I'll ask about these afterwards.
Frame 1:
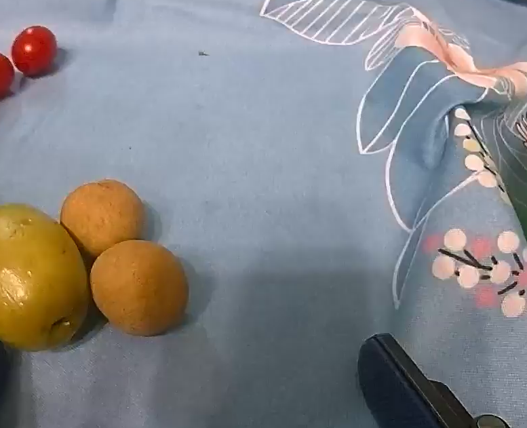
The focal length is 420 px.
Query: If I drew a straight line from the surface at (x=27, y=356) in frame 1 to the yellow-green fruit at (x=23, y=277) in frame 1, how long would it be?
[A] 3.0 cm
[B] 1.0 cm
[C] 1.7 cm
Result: [A]
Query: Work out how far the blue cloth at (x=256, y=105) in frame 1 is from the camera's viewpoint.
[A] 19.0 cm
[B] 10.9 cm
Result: [A]
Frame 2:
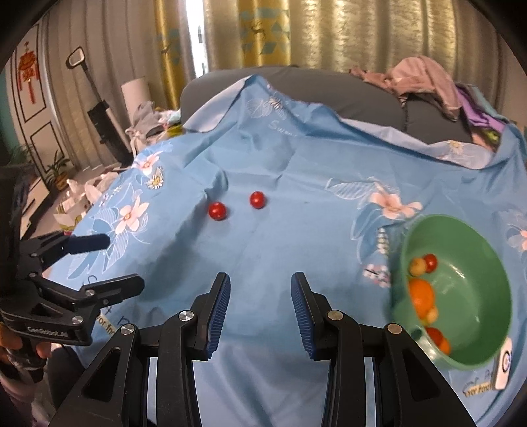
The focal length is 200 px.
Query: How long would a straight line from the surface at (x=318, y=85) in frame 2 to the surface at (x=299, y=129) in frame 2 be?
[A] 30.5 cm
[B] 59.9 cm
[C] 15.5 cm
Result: [C]
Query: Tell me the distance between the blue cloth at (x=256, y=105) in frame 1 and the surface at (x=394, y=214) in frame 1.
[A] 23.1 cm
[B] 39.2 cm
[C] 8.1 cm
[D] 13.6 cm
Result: [C]
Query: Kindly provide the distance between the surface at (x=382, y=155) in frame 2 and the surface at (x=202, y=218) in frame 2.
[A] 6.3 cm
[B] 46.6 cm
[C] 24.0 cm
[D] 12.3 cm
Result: [B]
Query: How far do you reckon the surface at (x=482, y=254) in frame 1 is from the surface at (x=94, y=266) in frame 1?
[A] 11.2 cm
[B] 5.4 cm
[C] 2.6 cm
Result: [A]
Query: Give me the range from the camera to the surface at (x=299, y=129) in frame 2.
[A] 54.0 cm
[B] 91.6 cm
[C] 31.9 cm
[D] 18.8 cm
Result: [A]
